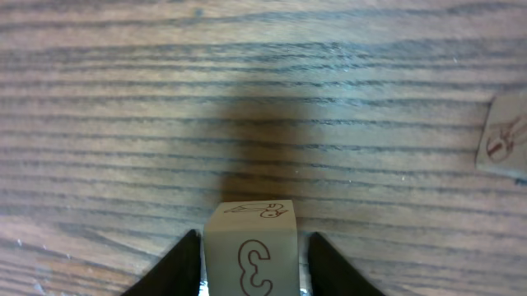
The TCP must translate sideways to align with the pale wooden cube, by 0.3 cm left.
